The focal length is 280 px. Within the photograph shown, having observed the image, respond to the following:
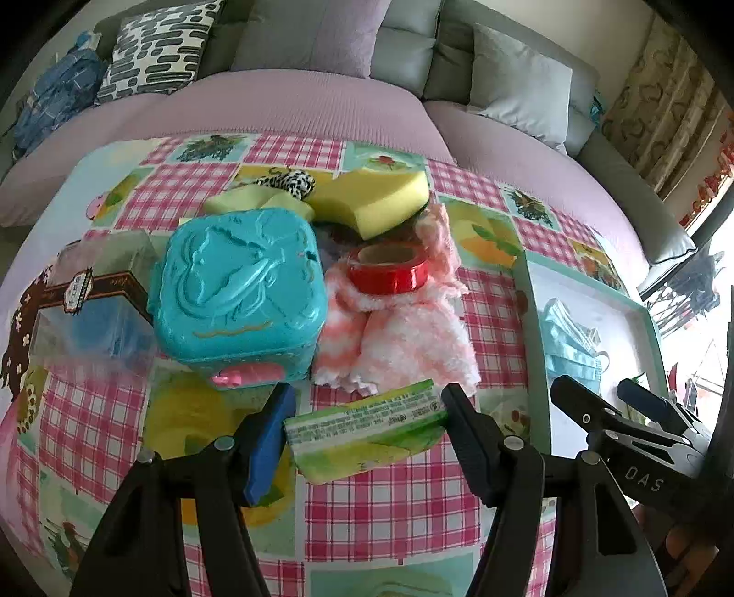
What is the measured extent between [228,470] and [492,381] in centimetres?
20.3

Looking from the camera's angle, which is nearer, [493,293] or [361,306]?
[361,306]

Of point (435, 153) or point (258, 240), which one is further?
point (435, 153)

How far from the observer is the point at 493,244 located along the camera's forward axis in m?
0.296

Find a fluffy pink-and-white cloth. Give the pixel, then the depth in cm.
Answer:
(404, 340), 15.9 cm

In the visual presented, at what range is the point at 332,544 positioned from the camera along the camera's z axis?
12.9 cm

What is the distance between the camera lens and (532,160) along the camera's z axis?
520 mm

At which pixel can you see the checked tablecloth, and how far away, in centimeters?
(395, 515), 14.7 centimeters

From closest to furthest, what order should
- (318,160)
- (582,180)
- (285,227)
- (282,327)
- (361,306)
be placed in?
(282,327)
(285,227)
(361,306)
(318,160)
(582,180)

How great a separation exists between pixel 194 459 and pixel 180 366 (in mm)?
125

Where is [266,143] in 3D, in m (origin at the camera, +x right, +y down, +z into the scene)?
(-0.133, -0.229, 0.309)

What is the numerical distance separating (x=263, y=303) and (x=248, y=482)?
0.226 ft

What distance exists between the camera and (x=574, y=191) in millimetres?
509

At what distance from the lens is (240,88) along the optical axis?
1.430 feet

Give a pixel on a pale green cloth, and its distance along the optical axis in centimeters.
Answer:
[248, 202], 20.8 centimeters

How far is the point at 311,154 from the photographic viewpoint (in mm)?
312

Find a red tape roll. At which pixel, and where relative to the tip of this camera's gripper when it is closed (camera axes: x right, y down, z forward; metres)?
[390, 271], offset (0.015, -0.061, 0.030)

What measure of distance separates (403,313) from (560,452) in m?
0.194

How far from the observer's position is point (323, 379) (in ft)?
0.542

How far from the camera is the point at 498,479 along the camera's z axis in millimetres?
62

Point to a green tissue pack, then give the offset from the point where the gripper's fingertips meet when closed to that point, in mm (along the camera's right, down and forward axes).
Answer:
(367, 431), offset (1, 6, -37)

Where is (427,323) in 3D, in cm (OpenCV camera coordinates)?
(3.6, 0.5, 16.2)

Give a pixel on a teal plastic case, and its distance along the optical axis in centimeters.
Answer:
(239, 289), 10.5 centimeters
